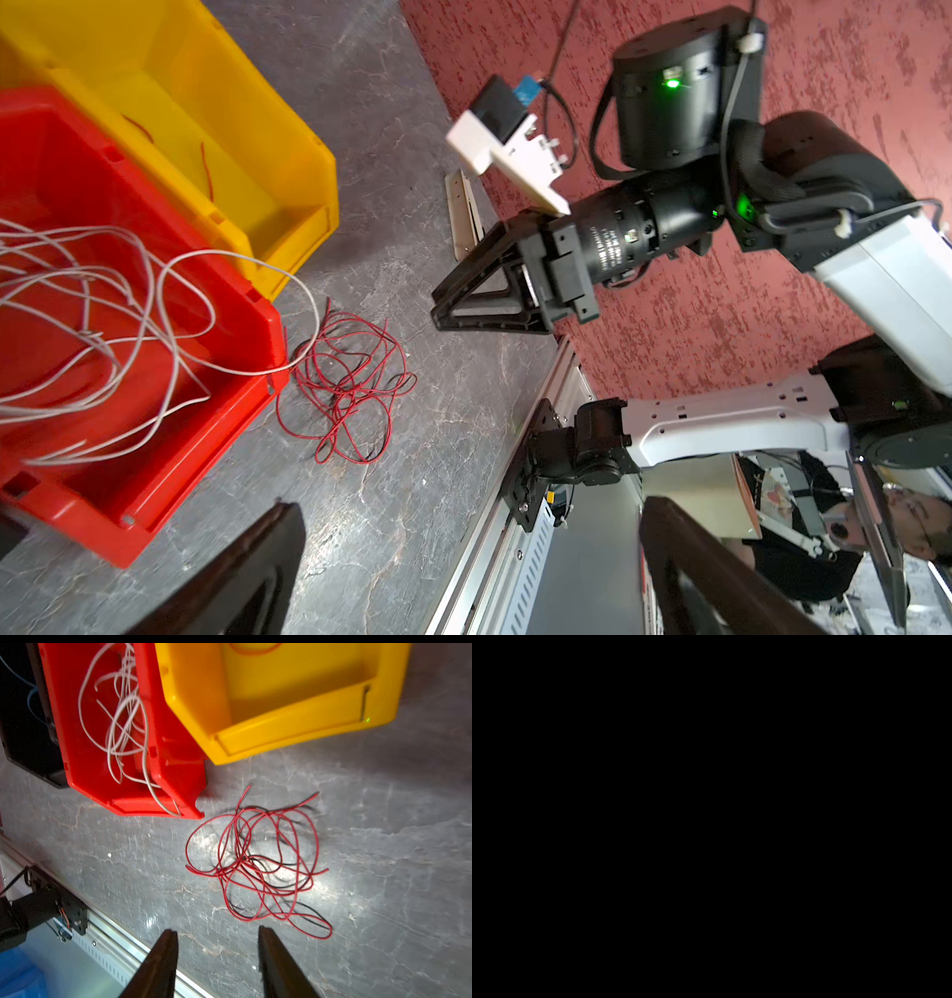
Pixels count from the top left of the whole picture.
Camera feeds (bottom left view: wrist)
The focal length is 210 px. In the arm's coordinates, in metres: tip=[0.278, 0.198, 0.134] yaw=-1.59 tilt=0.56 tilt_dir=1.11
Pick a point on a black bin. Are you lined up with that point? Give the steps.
Black bin: at (15, 718)
Where the gripper would land: (281, 850)
Gap right in the image ≈ -0.315 m
Gap up in the image ≈ 0.124 m
Image right, in the arm's axes = (cos(yaw), sin(yaw)) = (cos(-1.59), sin(-1.59)) = (-0.019, -1.000)
Image up, in the arm's axes = (-sin(yaw), cos(yaw)) = (1.000, -0.019)
Move = gap right × image right + gap up × image up = -0.315 × (-0.019, -1.000) + 0.124 × (1.000, -0.019) = (0.130, 0.313) m
Goal = tip + move = (0.278, 0.198) + (0.130, 0.313) = (0.408, 0.511) m
Length of the move = √(0.130² + 0.313²) = 0.339 m
Lined up (within 0.02 m)? 0.339 ≥ 0.02, so no
